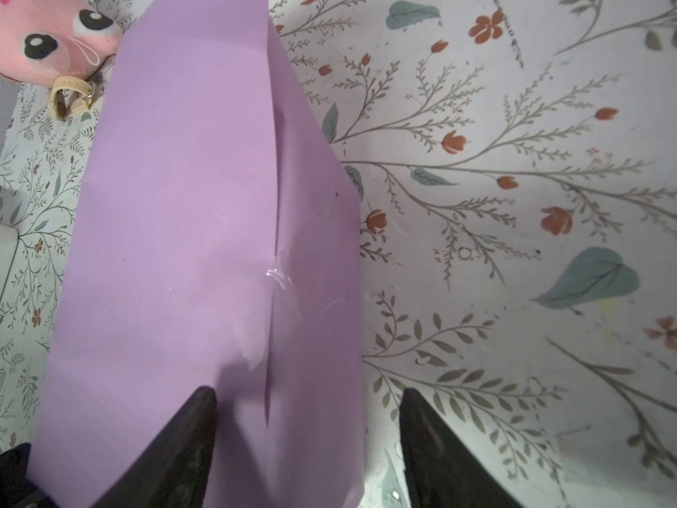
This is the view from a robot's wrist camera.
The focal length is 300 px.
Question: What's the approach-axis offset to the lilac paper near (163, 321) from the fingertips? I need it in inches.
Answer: 0.9 inches

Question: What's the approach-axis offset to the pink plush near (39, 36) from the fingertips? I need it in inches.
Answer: 10.4 inches

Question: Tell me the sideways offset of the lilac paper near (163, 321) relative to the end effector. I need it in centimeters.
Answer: 5.3 centimeters left

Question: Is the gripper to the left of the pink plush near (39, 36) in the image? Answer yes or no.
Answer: no

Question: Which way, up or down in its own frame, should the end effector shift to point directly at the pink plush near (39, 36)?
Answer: up

